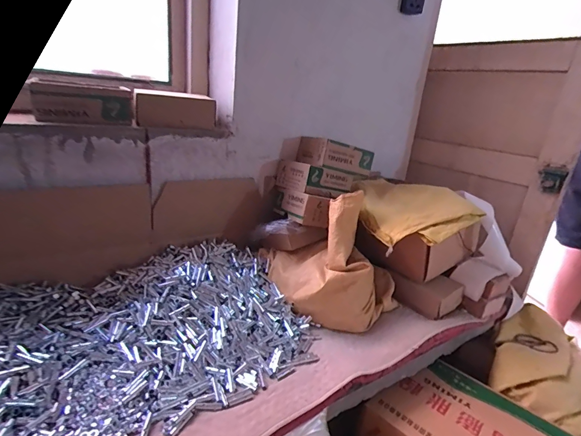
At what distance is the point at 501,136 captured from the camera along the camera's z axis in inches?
43.89

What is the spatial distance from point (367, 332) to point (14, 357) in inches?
27.01

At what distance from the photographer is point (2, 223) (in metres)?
0.62

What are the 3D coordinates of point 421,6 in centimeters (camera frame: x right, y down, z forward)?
(40.9, -66.1, 106.4)

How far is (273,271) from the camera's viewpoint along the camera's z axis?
859 millimetres

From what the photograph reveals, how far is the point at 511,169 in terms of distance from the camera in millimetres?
1107

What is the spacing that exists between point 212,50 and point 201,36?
52mm

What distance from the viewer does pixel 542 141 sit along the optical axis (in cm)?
103.8

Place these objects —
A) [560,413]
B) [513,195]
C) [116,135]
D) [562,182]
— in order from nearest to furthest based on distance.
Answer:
[116,135], [560,413], [562,182], [513,195]

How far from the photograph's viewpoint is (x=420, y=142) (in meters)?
1.27

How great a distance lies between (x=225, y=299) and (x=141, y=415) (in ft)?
0.87

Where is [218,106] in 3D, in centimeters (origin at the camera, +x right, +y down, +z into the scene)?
(-17.7, -27.4, 83.5)

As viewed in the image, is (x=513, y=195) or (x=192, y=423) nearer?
(x=192, y=423)

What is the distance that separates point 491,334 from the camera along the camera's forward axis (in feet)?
3.21

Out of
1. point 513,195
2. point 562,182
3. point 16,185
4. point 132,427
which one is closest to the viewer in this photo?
point 132,427

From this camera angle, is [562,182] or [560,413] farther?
[562,182]

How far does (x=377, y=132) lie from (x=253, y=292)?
29.69 inches

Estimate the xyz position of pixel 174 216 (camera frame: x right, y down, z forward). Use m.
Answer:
(-0.287, -0.004, 0.849)

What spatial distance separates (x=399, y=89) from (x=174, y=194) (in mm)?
861

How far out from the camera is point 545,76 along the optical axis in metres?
1.01

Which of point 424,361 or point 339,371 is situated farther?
point 424,361

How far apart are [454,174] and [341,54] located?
1.913ft

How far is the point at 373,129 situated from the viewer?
1213mm
